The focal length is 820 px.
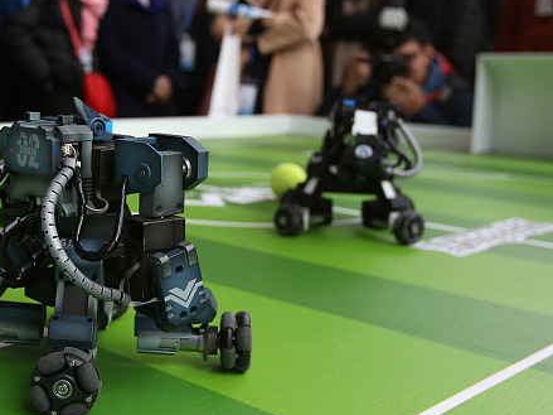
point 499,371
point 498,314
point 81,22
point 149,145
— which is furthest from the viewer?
point 81,22

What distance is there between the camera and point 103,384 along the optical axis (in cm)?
116

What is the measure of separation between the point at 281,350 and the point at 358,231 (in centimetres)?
109

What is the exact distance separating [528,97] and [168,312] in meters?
3.86

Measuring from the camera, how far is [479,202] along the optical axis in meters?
3.02

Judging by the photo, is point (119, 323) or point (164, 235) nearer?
point (164, 235)

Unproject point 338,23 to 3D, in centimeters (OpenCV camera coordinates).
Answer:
(40, -122, 542)

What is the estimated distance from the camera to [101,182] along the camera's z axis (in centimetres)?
112

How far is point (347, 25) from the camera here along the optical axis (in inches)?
211

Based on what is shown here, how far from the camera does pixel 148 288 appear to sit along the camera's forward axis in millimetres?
1153

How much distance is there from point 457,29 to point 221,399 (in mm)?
4786

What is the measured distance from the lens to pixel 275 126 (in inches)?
195

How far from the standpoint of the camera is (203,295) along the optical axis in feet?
3.94

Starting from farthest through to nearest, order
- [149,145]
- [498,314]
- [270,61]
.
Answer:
[270,61] > [498,314] > [149,145]

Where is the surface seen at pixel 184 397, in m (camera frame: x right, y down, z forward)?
(-0.13, 0.26, 1.14)

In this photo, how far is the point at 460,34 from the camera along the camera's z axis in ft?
18.2

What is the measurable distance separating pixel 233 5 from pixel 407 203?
9.90 ft

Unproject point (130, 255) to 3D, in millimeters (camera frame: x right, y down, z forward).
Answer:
(-208, 69, 1156)

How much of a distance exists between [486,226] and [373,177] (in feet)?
1.53

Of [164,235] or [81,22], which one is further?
[81,22]

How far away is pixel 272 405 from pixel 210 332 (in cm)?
15

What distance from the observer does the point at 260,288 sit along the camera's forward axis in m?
1.72

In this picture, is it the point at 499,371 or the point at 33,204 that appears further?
the point at 499,371
